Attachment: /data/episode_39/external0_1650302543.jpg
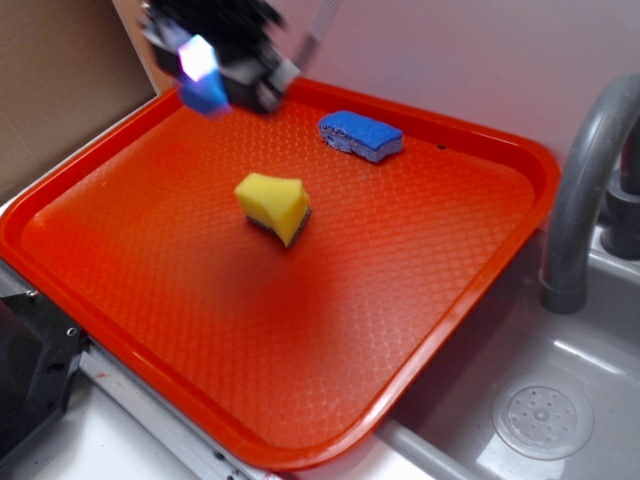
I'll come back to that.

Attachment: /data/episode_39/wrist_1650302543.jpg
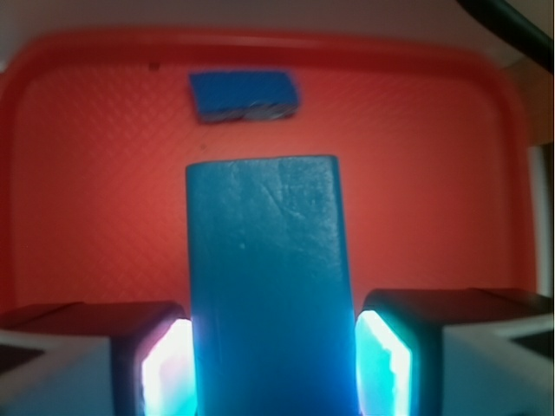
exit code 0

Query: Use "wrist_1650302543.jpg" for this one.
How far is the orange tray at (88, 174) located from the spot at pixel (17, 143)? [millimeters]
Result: 53 millimeters
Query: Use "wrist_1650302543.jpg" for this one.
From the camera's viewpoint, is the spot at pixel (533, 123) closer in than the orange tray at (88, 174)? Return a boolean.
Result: False
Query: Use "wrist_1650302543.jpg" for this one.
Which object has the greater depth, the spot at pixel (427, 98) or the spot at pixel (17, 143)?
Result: The spot at pixel (427, 98)
